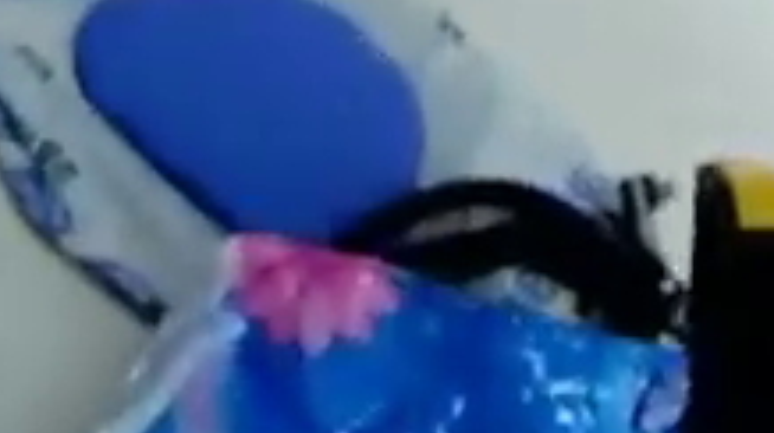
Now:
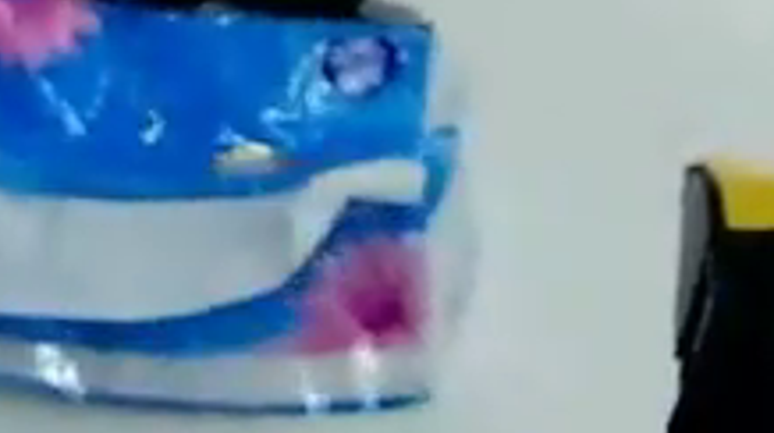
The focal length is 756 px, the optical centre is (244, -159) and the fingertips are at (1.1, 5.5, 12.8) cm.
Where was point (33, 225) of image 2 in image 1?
out of view
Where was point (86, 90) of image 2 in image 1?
[366, 395]
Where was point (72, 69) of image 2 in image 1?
[354, 361]
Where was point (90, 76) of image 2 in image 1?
[374, 376]
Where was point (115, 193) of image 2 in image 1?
out of view
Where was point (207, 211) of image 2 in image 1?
out of view
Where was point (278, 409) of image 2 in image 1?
out of view
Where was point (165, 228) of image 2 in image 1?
out of view
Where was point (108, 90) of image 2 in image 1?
[390, 399]
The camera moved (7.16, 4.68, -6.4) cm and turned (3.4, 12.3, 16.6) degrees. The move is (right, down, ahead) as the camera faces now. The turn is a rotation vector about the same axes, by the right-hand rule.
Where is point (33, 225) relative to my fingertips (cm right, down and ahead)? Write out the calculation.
Same point in image 1: out of view, so can't triangulate
Estimated depth ≈ 13.8 cm
Right of the camera ≈ -4.4 cm
Down from the camera ≈ 8.0 cm
Offset = (right, down, depth) − fingertips = (-4.4, 8.0, 13.8) − (1.1, 5.5, 12.8) = (-5.5, 2.5, 1.0) cm
Between the fingers? no
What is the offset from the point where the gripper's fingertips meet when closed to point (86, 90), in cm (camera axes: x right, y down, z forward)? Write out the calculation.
Same point in image 1: (366, 395)
Lens distortion: too large to triangulate
Estimated depth ≈ 18.0 cm
Right of the camera ≈ -4.0 cm
Down from the camera ≈ 6.3 cm
Offset = (right, down, depth) − fingertips = (-4.0, 6.3, 18.0) − (1.1, 5.5, 12.8) = (-5.1, 0.8, 5.2) cm
Between the fingers? no
